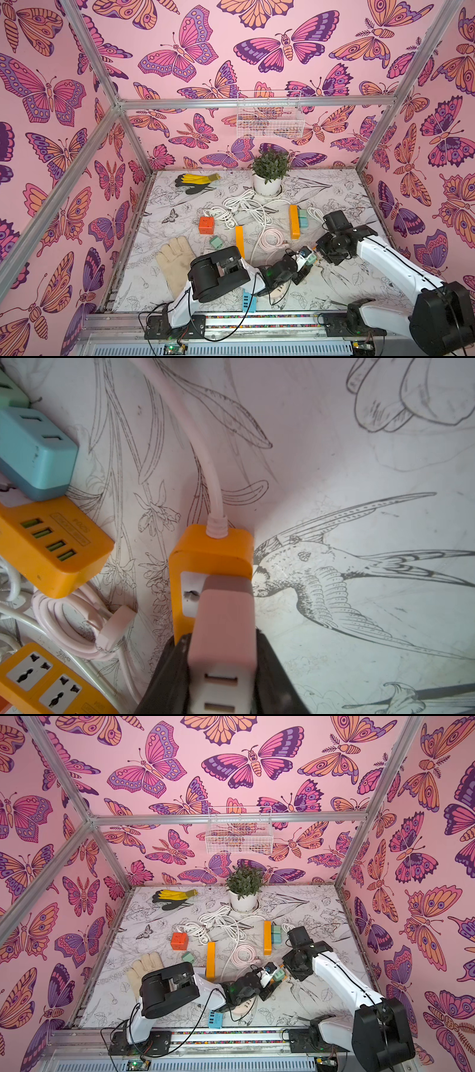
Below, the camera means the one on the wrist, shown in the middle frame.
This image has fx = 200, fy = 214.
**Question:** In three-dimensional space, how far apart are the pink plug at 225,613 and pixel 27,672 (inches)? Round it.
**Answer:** approx. 14 in

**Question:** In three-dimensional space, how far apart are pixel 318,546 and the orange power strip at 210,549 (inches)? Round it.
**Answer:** approx. 3 in

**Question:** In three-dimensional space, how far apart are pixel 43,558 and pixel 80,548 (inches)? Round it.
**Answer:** approx. 1 in

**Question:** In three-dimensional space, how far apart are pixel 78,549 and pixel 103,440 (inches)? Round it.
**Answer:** approx. 3 in

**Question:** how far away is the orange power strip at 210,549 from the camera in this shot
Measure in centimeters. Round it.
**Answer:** approx. 10 cm

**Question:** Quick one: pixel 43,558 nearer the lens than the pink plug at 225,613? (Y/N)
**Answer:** N

